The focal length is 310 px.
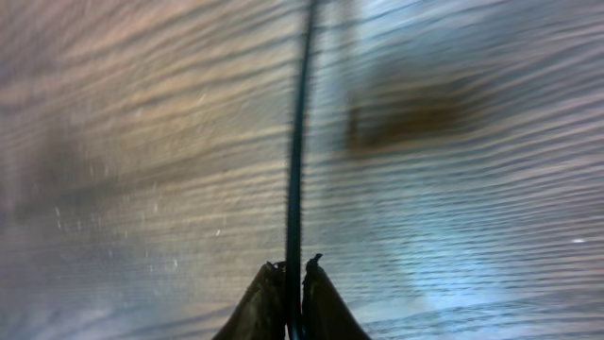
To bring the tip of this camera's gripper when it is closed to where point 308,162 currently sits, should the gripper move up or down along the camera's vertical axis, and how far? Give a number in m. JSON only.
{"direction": "up", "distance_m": 0.037}

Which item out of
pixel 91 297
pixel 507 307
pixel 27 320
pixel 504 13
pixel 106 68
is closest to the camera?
pixel 504 13

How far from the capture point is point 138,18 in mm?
144

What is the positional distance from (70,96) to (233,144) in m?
0.107

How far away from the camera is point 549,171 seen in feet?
0.360

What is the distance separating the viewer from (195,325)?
19.8cm

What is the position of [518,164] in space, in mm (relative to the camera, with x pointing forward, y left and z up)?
(112, -81, 1)

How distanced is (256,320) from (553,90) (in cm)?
11.8

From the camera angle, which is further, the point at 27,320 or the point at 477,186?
the point at 27,320

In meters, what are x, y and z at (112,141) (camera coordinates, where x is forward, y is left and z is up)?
(0.173, 0.106, 0.016)

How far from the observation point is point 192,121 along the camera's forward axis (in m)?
0.152

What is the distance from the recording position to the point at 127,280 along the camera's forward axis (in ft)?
0.678

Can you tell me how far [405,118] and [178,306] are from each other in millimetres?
180

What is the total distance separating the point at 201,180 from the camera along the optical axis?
0.161 meters

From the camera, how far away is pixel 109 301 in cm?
22.1

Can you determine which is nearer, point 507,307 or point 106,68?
point 507,307

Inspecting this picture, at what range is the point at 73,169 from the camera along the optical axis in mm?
191

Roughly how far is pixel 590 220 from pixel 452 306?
0.063 m

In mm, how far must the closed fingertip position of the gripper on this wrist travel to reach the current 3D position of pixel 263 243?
68

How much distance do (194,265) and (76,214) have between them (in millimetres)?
94

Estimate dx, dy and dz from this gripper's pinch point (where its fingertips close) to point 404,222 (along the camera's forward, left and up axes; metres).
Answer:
(0.038, -0.046, 0.011)

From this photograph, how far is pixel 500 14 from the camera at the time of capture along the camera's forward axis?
101 millimetres

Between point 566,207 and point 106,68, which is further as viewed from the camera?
point 106,68

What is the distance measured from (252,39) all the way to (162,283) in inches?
6.32

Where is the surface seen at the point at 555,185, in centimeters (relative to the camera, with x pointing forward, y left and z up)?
(11.1, -9.3, -0.6)

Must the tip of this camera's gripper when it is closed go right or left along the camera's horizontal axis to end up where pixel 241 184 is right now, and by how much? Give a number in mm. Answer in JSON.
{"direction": "left", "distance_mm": 29}

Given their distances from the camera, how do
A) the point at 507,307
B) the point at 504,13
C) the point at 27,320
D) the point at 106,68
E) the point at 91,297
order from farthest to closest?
the point at 27,320 > the point at 91,297 > the point at 106,68 > the point at 507,307 > the point at 504,13
